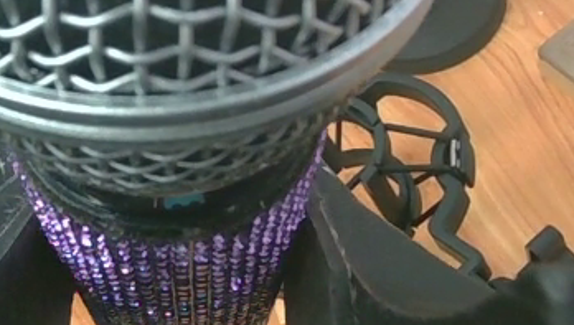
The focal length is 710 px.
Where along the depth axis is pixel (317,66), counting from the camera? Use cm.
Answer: 6.1 cm
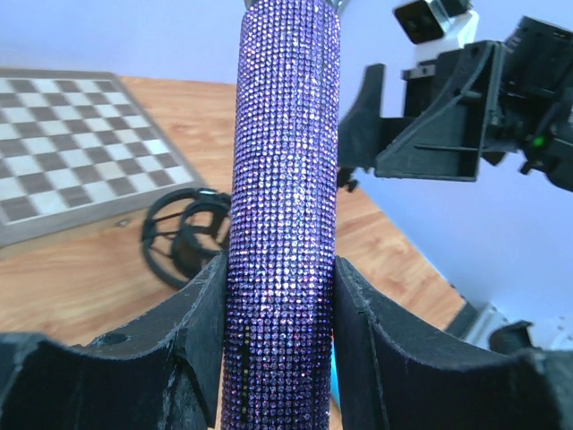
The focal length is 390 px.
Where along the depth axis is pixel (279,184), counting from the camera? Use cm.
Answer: 12.7 cm
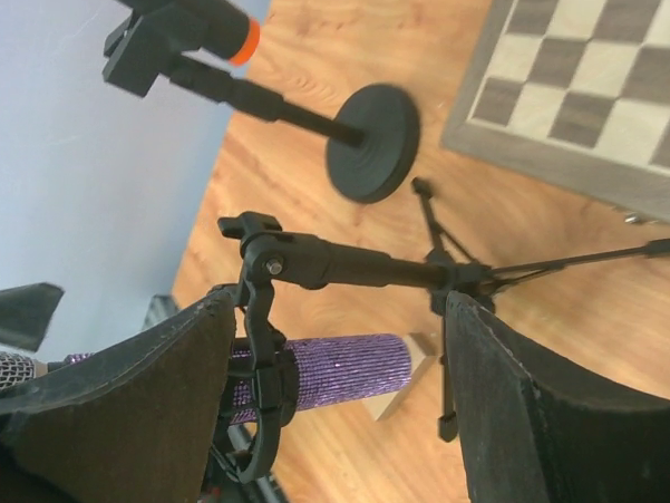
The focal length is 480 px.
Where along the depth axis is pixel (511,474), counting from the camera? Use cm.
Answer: 7.8 cm
